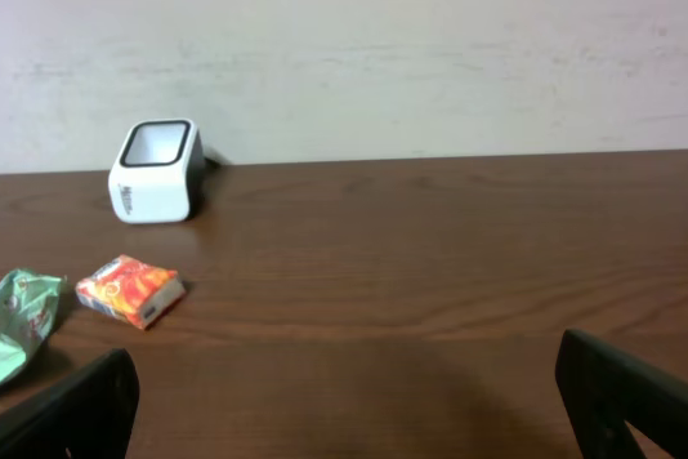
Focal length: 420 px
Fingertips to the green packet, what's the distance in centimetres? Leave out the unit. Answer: 30.6
